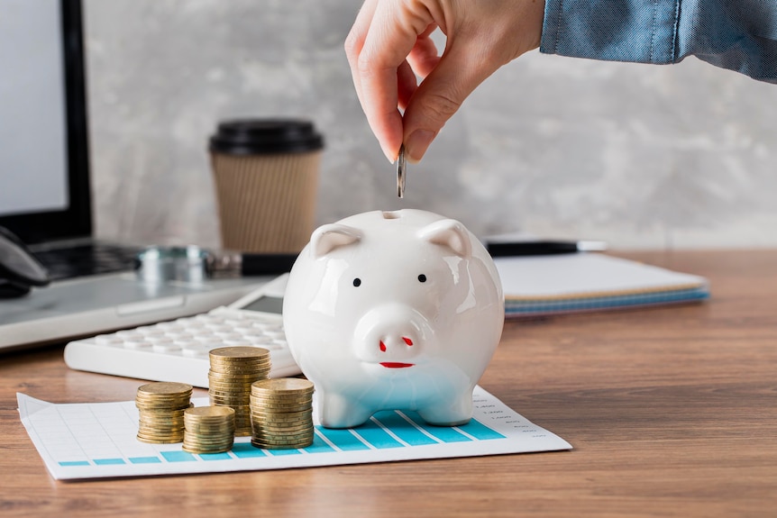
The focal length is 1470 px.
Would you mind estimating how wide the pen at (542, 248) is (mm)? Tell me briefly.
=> About 9 millimetres across.
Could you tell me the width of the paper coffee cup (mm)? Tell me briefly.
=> About 94 millimetres, judging by the image.
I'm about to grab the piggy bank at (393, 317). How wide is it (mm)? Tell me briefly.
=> About 92 millimetres, judging by the image.
